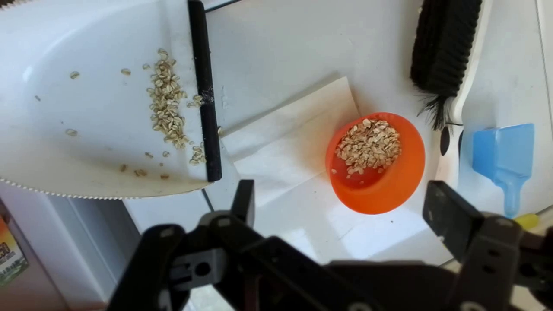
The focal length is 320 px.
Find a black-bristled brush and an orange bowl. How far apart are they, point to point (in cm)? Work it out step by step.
Black-bristled brush: at (443, 48), depth ≈ 37.1 cm
Orange bowl: at (373, 204), depth ≈ 40.5 cm
Gap across the image ≈ 20.1 cm
Depth gap = 40.5 − 37.1 = 3.4 cm
Straight-line distance = √(gap across the image² + depth gap²) = √(20.1² + 3.4²) = 20.4 cm
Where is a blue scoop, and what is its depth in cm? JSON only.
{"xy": [510, 149], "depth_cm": 41.4}
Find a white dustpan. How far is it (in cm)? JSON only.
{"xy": [99, 107], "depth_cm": 33.5}
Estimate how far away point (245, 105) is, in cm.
37.5
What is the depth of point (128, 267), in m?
0.091
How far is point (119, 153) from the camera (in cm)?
34.7
